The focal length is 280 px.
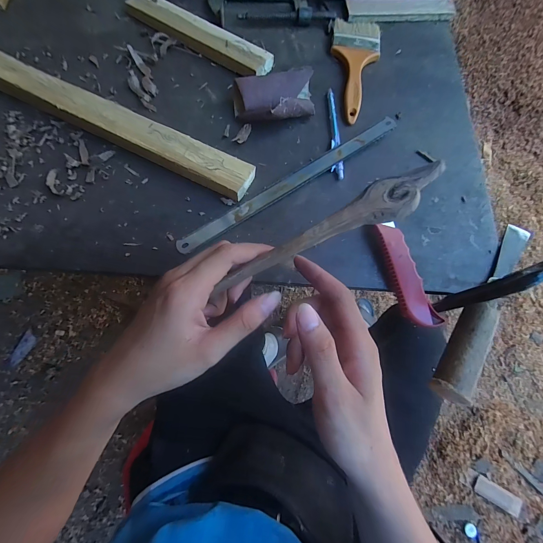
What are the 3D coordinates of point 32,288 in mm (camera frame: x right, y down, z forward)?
(-879, 64, 1027)

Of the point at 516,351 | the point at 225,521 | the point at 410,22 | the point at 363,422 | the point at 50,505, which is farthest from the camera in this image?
the point at 516,351

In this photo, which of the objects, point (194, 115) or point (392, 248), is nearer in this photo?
point (392, 248)

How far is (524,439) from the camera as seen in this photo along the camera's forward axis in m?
0.96

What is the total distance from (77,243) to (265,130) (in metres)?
0.26

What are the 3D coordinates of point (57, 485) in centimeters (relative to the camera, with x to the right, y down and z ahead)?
(-18.3, 18.3, 23.8)

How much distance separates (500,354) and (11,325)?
1.74m

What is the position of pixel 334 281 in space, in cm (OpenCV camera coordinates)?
(5.1, 0.8, 22.5)

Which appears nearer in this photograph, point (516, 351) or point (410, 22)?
point (410, 22)

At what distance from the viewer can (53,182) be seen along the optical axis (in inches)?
12.48

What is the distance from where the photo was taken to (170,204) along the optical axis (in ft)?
1.05

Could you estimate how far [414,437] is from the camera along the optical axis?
430 millimetres

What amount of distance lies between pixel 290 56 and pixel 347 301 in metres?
0.39

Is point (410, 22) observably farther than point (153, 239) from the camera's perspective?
Yes

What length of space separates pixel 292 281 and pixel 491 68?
1.66m

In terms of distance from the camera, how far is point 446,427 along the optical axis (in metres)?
0.96

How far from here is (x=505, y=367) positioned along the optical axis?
0.99 m

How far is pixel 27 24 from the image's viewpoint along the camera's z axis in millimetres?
411

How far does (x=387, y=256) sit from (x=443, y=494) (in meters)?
1.06

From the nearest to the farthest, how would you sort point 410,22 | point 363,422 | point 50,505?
1. point 363,422
2. point 50,505
3. point 410,22

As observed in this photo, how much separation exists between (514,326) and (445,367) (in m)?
1.06

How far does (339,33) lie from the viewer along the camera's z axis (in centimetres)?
41.5

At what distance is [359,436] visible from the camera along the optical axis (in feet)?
0.62
